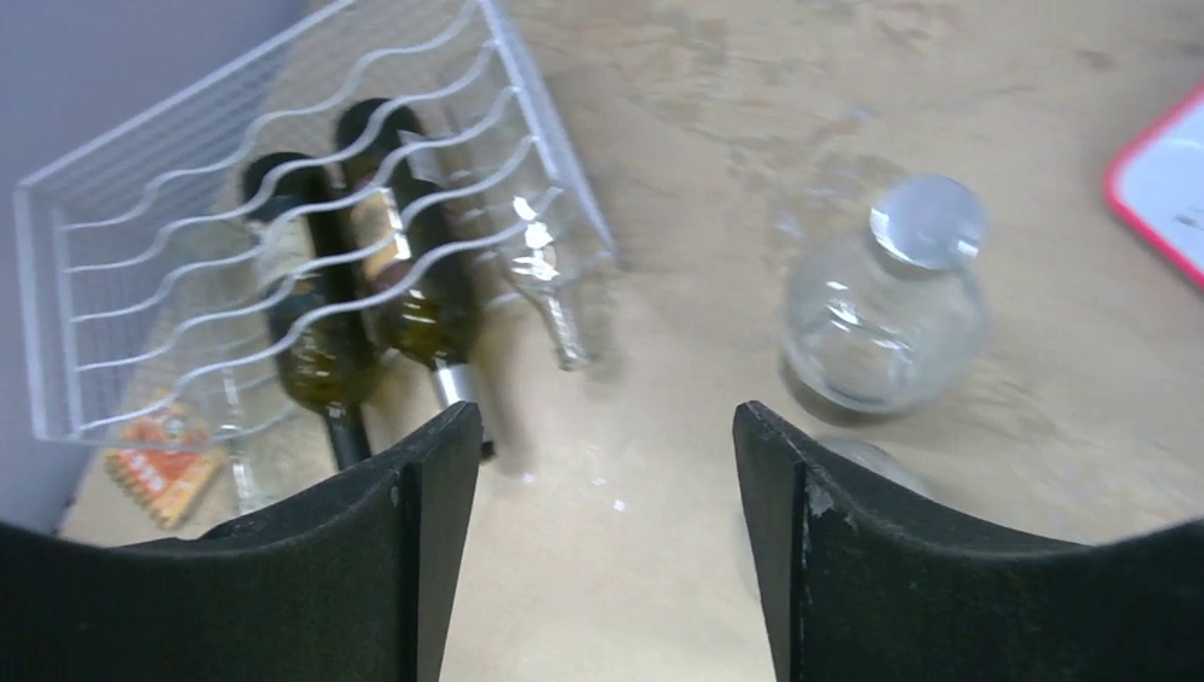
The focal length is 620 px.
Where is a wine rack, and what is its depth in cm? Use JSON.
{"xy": [139, 297], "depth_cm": 50.0}
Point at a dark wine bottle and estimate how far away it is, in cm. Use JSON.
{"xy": [328, 368], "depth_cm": 44.3}
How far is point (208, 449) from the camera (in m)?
0.520
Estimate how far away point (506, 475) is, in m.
0.459
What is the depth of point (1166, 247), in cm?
36.8
